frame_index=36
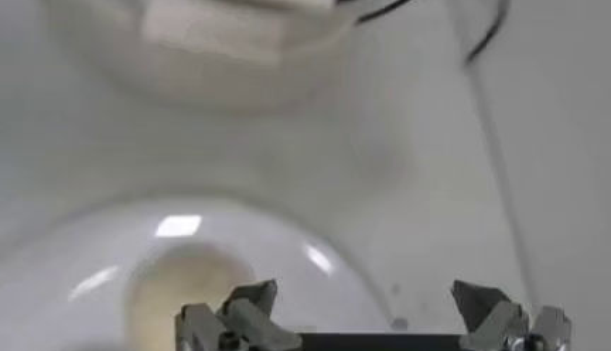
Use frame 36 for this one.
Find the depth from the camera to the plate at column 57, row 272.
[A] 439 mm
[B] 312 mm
B
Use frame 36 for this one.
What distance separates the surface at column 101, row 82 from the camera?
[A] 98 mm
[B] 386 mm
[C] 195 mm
B
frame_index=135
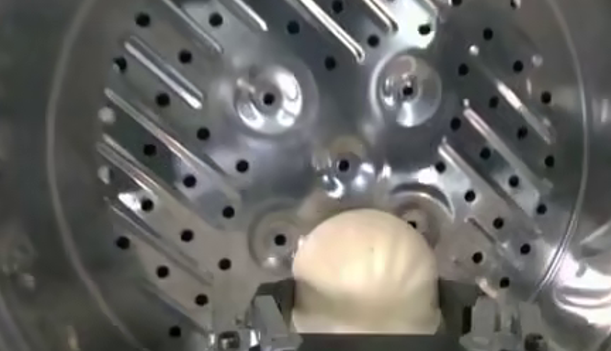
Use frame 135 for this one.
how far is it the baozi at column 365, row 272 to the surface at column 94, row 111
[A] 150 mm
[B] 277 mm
A
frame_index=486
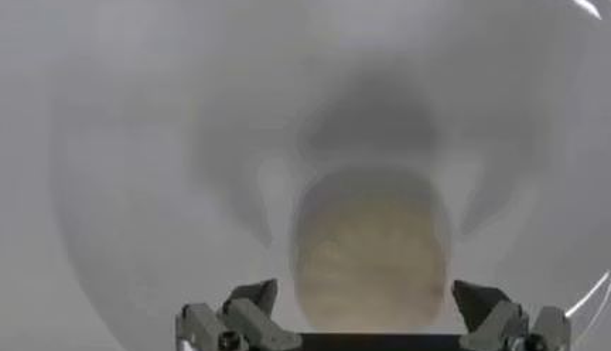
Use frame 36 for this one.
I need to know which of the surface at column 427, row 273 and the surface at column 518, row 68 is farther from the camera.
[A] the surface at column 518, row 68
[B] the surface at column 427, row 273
A
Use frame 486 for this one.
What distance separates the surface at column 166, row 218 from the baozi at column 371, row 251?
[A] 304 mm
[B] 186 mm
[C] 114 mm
C
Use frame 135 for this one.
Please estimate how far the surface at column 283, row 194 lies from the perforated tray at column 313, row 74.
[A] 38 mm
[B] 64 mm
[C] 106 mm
B
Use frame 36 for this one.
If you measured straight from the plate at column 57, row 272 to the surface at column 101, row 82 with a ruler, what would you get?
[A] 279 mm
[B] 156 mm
B
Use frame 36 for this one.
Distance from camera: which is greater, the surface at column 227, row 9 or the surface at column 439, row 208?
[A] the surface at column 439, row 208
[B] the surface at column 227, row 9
A
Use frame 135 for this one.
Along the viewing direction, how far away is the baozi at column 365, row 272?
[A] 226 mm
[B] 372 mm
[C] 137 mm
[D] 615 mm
A
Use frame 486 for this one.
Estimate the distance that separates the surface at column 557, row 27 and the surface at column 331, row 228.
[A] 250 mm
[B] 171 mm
B
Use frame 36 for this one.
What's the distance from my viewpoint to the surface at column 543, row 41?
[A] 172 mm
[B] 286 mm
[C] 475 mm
C
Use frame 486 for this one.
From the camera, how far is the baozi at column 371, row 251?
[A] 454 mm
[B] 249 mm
B
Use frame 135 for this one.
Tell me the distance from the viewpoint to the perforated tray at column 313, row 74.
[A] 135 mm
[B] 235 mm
B
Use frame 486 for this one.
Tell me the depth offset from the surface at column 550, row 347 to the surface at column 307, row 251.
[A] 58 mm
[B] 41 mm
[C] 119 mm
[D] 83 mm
C
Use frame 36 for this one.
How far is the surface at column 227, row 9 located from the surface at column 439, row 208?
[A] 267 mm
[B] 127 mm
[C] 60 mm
A
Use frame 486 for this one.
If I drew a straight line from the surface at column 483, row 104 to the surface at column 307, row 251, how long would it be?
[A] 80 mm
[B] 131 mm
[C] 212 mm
B
